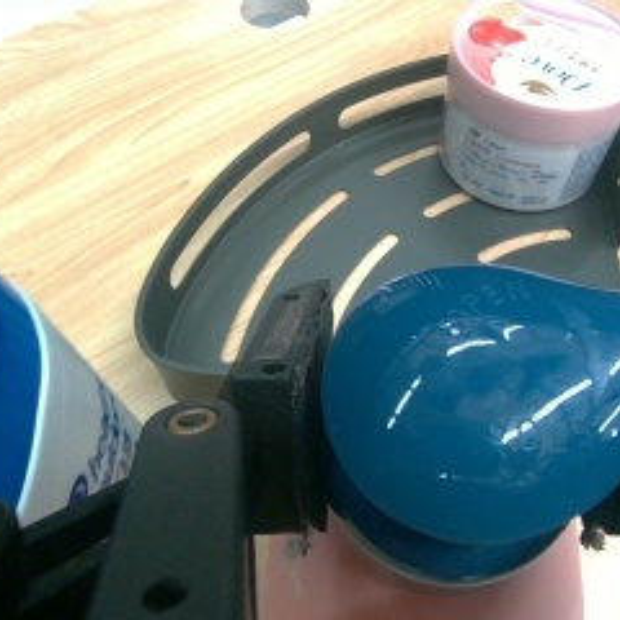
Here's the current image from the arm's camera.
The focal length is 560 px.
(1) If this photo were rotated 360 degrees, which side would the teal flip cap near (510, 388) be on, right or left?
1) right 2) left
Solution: 1
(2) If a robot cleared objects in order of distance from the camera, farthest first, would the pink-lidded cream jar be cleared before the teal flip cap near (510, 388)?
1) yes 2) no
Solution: 1
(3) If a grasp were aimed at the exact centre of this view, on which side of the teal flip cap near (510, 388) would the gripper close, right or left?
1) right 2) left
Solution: 2
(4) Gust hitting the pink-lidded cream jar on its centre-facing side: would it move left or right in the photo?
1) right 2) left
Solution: 1
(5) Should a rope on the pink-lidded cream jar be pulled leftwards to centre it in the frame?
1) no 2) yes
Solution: 2
